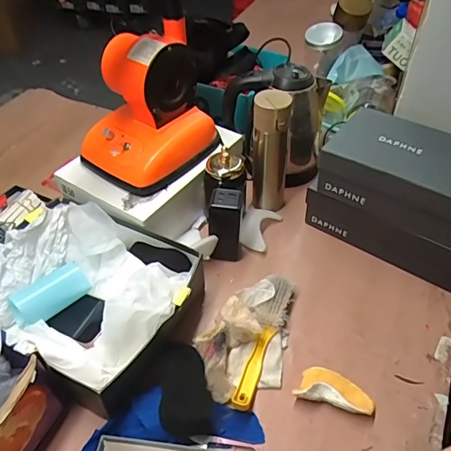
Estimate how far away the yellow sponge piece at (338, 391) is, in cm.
61.5
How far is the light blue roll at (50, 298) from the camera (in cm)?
66.5
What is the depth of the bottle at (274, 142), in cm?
81.6
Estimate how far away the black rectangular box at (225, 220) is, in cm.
76.3
